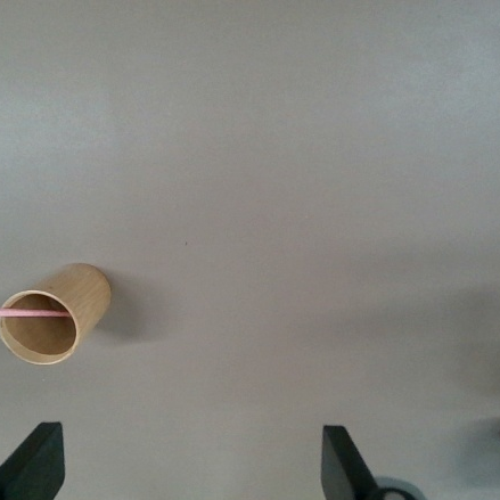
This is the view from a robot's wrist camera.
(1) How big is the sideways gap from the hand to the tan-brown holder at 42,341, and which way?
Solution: 19 centimeters to the left.
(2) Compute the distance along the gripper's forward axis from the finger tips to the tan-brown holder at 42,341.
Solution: The tan-brown holder at 42,341: 31 centimeters.
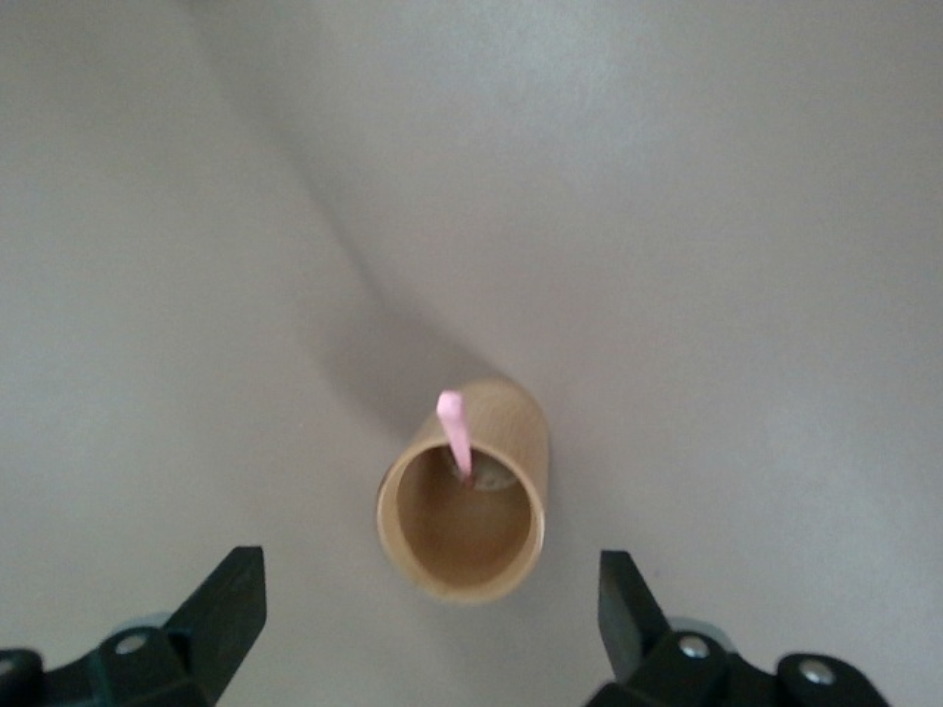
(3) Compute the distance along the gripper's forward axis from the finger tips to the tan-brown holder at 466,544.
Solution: The tan-brown holder at 466,544: 14 centimeters.
